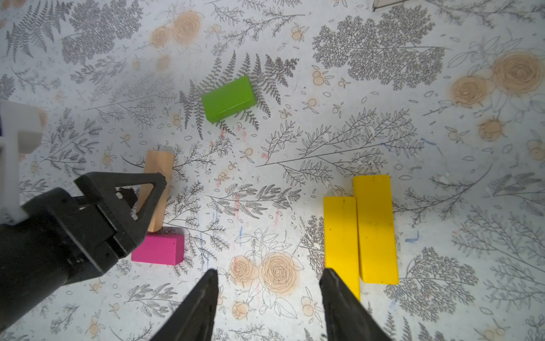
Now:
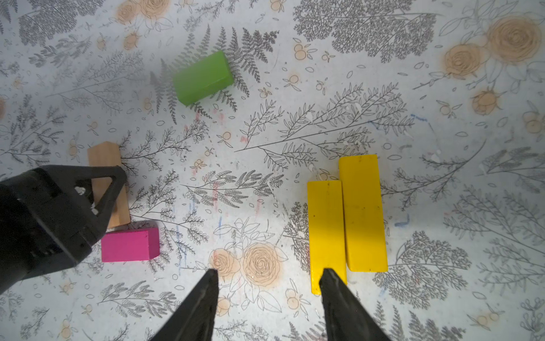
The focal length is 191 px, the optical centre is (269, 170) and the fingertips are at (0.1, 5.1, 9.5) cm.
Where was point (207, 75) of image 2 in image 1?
[234, 97]
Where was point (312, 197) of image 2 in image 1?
[328, 211]
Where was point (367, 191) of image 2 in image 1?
[379, 207]
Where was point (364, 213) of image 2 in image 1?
[376, 228]
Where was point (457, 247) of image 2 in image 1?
[465, 263]
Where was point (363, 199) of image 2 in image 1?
[375, 215]
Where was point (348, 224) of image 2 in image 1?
[362, 238]
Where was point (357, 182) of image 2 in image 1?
[370, 200]
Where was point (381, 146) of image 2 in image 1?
[393, 166]
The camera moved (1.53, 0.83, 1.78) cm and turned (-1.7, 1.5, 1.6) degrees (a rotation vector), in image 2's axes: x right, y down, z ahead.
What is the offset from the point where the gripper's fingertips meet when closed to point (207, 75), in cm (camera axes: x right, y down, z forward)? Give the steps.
Match in image 1: (234, 97)
Lens distortion: small
Corrected for the turn = (234, 97) rotated by (1.7, -1.5, -1.6) degrees = (226, 91)
Disparity in x = 226 - 207 = 19 px
Pixels from centre = 226 - 269 = -43 px
Depth = (focal length × move right - pixels from centre × move ahead) / disparity = (191 × 1.53 - (-43) × 1.78) / 19 = (292.23 - (-76.54)) / 19 = 368.77 / 19 = 19.4 cm
Right of the camera ≈ -6.3 cm
Down from the camera ≈ -9.0 cm
Offset = (right, down, depth) - fingertips = (-6.3, -9.0, 19.4) - (0.1, 5.1, 9.5) = (-6.4, -14.1, 9.9) cm
If I closed now, would that point be between the fingertips? no
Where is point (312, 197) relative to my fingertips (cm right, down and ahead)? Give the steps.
Match in image 1: (328, 211)
Lens distortion: small
Corrected for the turn = (328, 211) rotated by (1.7, -1.5, -1.6) degrees = (323, 203)
Disparity in x = 323 - 312 = 11 px
Pixels from centre = 323 - 269 = 54 px
Depth = (focal length × move right - pixels from centre × move ahead) / disparity = (191 × 1.53 - 54 × 1.78) / 11 = (292.23 - 96.12) / 11 = 196.11 / 11 = 17.8 cm
Right of the camera ≈ 4.0 cm
Down from the camera ≈ 2.3 cm
Offset = (right, down, depth) - fingertips = (4.0, 2.3, 17.8) - (0.1, 5.1, 9.5) = (3.9, -2.8, 8.3) cm
If I closed now, would that point be between the fingertips? no
